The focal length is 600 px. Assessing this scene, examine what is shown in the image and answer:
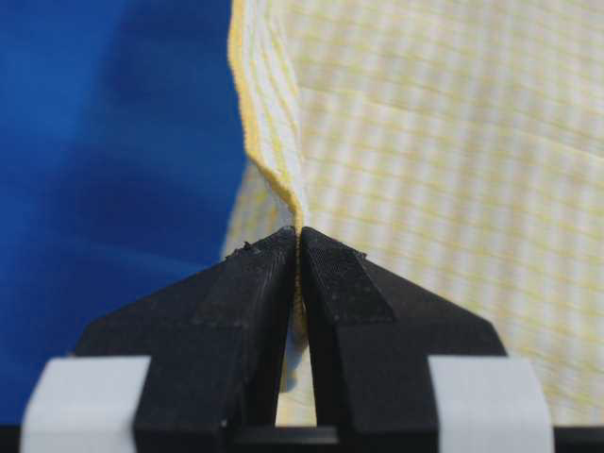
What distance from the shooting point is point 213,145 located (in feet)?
0.890

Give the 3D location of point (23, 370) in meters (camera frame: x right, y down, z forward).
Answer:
(-0.100, 0.055, 0.222)

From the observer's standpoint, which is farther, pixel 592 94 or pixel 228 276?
pixel 592 94

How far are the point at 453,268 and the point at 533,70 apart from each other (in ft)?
0.395

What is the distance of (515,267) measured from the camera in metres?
0.259

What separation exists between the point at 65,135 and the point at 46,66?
4.0 cm

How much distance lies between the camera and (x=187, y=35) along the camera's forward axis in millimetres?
293

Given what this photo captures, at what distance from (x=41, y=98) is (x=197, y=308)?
0.222 m

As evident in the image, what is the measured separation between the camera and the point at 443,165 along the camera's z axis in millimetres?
277

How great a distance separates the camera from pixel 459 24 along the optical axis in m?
0.310

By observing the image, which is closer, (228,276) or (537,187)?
(228,276)

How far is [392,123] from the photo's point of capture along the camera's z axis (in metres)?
0.281

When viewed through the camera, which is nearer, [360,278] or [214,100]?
[360,278]

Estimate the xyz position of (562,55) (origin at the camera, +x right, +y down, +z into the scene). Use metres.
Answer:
(0.141, -0.087, 0.311)

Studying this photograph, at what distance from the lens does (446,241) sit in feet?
0.862

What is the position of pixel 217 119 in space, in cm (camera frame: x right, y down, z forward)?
(-3.4, -4.8, 27.7)

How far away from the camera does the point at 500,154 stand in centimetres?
28.3

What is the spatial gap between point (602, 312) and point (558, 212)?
4.8cm

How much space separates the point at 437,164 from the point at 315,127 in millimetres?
59

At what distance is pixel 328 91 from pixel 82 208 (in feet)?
0.405

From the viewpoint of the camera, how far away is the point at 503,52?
30.6 centimetres
